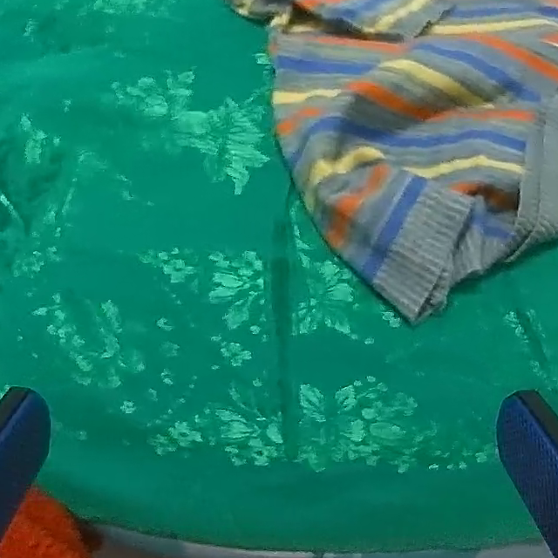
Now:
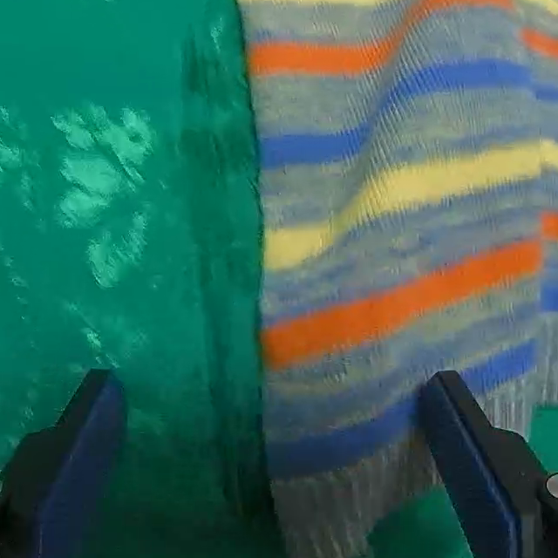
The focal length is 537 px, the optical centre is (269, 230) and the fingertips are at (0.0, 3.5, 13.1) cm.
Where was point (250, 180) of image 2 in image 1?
[302, 283]
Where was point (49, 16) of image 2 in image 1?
[207, 203]
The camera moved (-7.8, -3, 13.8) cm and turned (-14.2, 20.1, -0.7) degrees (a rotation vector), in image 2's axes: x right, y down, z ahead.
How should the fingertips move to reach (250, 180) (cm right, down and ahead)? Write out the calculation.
Match in image 1: (302, 283)
Lens distortion: small
Without the rotation = (302, 283) rotated by (14.2, -20.1, 0.7) degrees = (108, 146)
Shift in x = 108 - 250 = -142 px
Pixels from centre = 108 - 269 = -161 px
Depth = (focal length * move right - pixels from centre * move ahead) / shift = (537 * (-7.8) - (-161) * 13.8) / (-142) = (-4188.6 - (-2221.8)) / (-142) = -1966.8 / (-142) = 13.9 cm
Right of the camera = (x - centre x) * depth / focal length = (250 - 269) * 13.9 / 537 = -0.5 cm
Down from the camera = (y - centre y) * depth / focal length = (180 - 230) * 13.9 / 537 = -1.3 cm
Offset = (right, down, depth) - fingertips = (-0.5, -1.3, 13.9) - (0.0, 3.5, 13.1) = (-0.5, -4.8, 0.8) cm
Would the fingertips close on that exact spot? no
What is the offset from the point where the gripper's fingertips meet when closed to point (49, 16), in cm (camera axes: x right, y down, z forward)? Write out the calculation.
Match in image 1: (207, 203)
Lens distortion: too large to triangulate
Depth ~ 14.1 cm
Right of the camera ~ -6.6 cm
Down from the camera ~ -6.4 cm
Offset = (right, down, depth) - fingertips = (-6.6, -6.4, 14.1) - (0.0, 3.5, 13.1) = (-6.6, -9.9, 1.0) cm
Would the fingertips close on that exact spot? no
